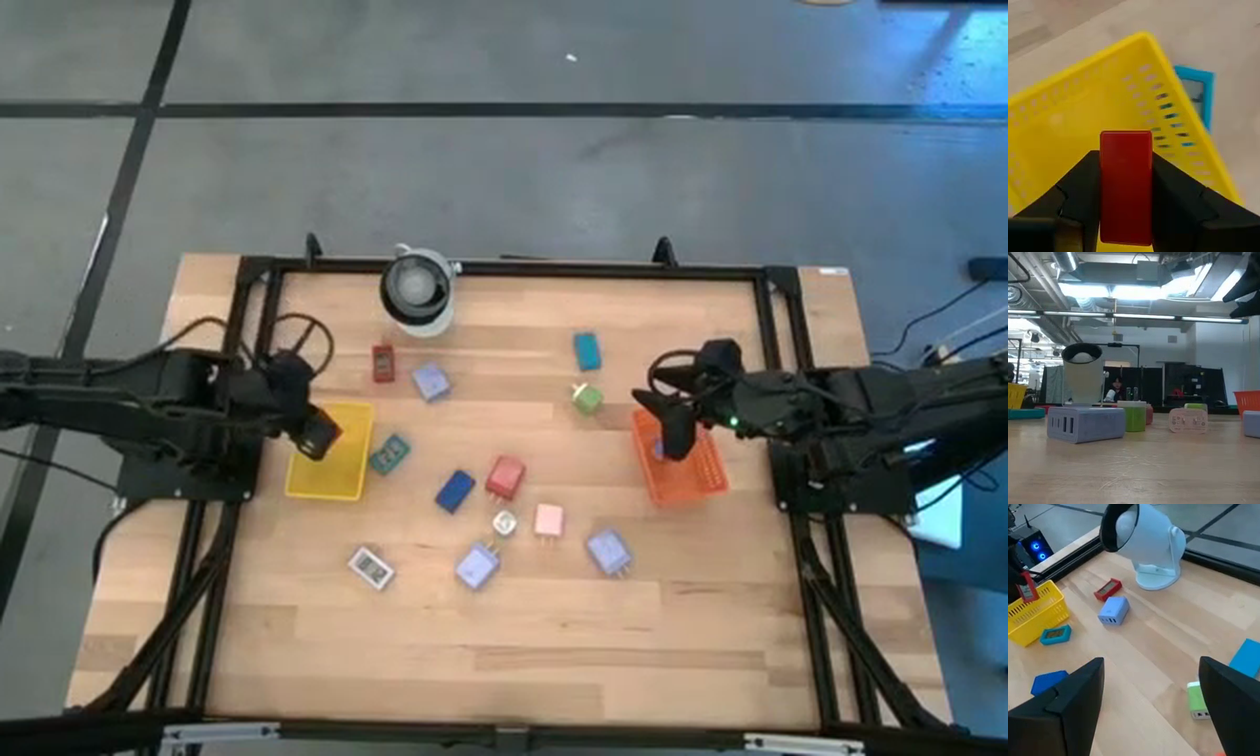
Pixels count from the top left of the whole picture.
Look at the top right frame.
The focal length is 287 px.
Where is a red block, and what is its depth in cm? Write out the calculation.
Location: (1125, 182)
Edge pixels: (1126, 131), (1126, 244)
Apparent span = 244 - 131 = 113 px
Physical span ≈ 3.3 cm
Distance = focal length * physical span / apparent span = 287 * 3.3 / 113 = 8.4 cm
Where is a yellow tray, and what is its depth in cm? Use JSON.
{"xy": [1073, 118], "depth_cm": 21.4}
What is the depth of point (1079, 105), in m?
0.22
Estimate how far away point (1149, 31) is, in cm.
23.5
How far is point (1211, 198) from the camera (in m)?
0.07
